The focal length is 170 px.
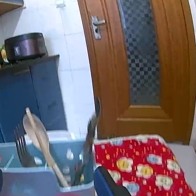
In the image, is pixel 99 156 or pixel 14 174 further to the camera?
pixel 99 156

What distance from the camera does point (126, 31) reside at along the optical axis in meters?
1.25

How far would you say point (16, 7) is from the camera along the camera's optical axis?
4.380 ft

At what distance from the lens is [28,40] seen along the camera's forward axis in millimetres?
1152

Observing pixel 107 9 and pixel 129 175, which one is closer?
pixel 129 175

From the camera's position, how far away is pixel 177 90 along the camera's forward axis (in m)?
1.29

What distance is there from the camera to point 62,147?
0.793ft

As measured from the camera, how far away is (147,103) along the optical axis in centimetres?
138.9

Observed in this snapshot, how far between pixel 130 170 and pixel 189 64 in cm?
115.2

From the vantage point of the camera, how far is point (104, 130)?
153.5cm

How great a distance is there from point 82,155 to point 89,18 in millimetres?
1256

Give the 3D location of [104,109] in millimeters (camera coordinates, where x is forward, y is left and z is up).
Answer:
(1475, -59, -93)

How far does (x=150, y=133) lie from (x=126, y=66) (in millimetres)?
588

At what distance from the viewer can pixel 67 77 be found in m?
1.49

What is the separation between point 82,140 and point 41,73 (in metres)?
1.08

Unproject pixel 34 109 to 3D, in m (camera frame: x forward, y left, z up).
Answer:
(1.109, 0.429, -0.076)

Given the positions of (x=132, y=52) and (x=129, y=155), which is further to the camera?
(x=132, y=52)
